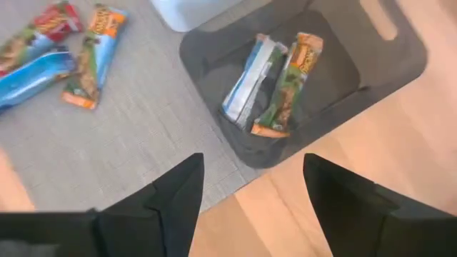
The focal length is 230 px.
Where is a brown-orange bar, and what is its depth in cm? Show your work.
Location: (290, 81)
Edges: (268, 136), (308, 33)
Apparent size = √((308 - 268)² + (136 - 33)²) = 110 px
True size ≈ 13.1 cm
Distance = focal length × true size / apparent size = 230 × 13.1 / 110 = 27.4 cm
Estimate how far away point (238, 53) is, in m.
0.28
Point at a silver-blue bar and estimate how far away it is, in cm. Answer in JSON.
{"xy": [245, 78], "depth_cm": 25.8}
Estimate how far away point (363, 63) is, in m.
0.28
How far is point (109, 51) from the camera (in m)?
0.27
